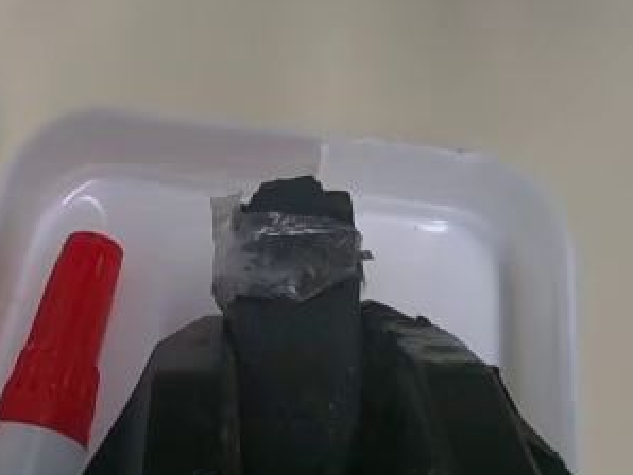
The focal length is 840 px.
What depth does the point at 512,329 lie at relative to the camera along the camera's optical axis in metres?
0.14

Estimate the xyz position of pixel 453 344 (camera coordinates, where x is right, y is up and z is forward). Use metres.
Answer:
(0.014, -0.011, 0.085)

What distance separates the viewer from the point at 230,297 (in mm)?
87

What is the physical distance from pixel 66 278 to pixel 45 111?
0.04 m

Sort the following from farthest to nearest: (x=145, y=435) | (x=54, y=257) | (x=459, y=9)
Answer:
(x=459, y=9) > (x=54, y=257) > (x=145, y=435)

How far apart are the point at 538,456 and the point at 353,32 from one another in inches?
4.62

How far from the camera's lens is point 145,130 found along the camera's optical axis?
0.496 feet

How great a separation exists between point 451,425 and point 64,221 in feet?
0.29

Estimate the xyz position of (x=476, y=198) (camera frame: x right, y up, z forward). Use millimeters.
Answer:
(28, 7, 152)

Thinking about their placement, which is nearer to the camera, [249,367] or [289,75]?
[249,367]

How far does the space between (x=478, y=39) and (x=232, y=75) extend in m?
0.05

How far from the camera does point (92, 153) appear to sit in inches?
5.83

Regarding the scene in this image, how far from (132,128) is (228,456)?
94 millimetres

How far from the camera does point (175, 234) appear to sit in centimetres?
14.1

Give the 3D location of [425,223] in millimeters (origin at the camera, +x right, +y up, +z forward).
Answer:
(19, 2, 147)

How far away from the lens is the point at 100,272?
0.13 meters

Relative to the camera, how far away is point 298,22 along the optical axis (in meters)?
0.17

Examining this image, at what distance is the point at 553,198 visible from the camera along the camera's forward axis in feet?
0.51

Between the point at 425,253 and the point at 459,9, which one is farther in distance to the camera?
the point at 459,9

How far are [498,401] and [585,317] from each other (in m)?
0.07

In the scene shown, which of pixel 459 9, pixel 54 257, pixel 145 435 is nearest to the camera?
pixel 145 435

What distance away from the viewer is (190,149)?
0.497 feet
